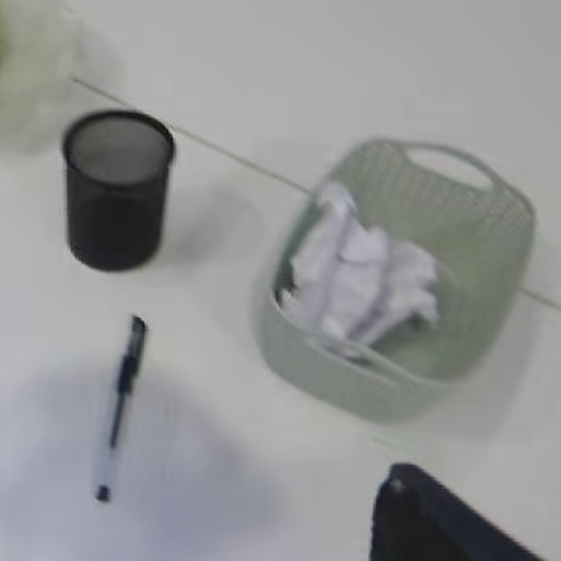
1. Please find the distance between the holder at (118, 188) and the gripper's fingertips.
41.3 centimeters
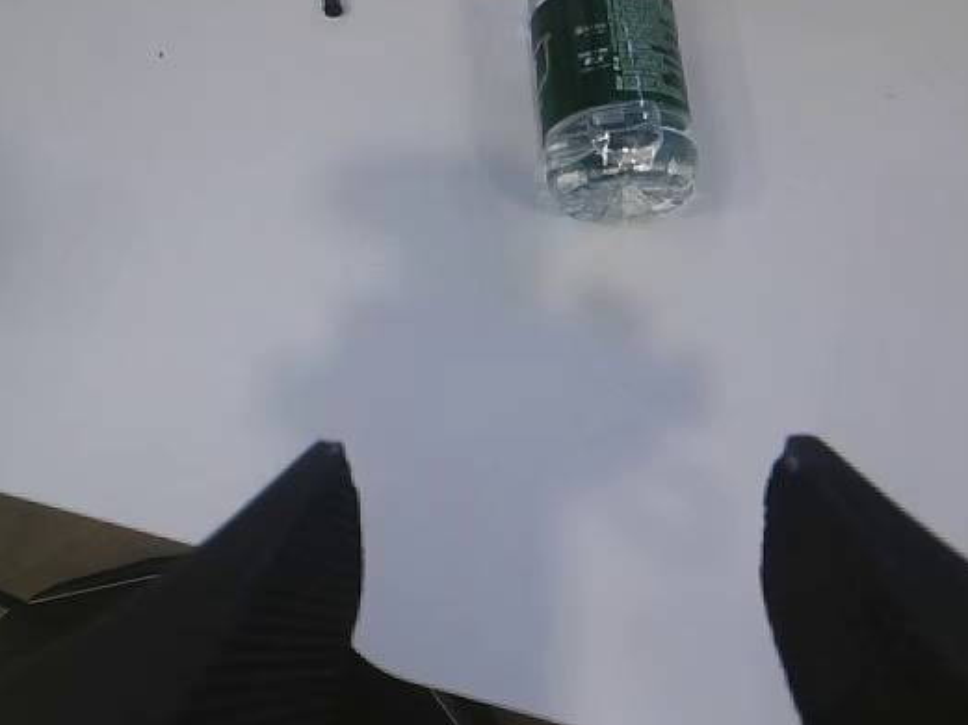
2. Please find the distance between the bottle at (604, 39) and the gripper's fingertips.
24.9 centimeters
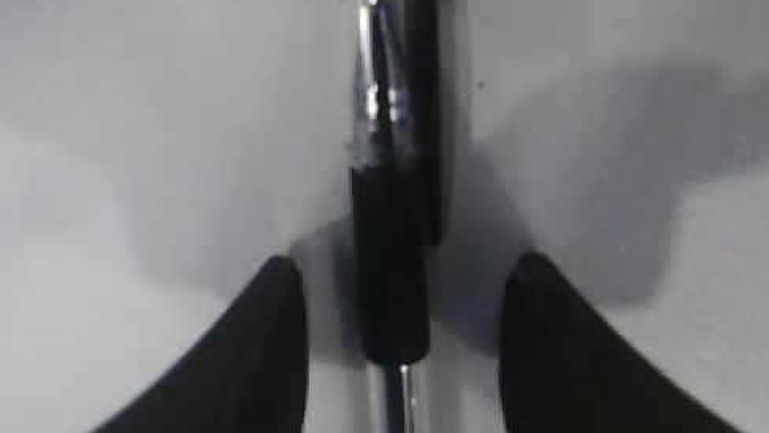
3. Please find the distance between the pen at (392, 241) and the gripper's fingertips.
1.2 centimeters
